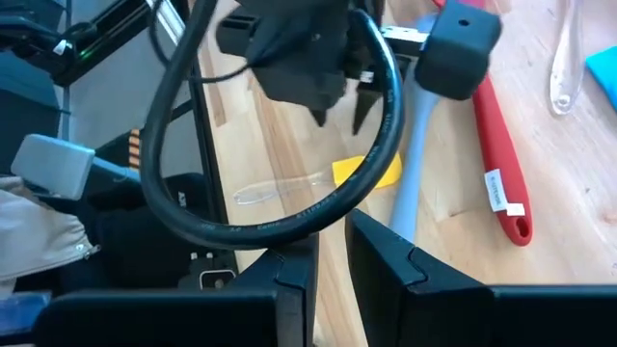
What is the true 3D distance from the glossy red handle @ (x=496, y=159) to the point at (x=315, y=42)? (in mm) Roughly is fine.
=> ~157 millimetres
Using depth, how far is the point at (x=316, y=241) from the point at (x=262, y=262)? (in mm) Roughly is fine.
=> ~19 millimetres
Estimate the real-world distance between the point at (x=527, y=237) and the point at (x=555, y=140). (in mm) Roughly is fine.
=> ~75 millimetres
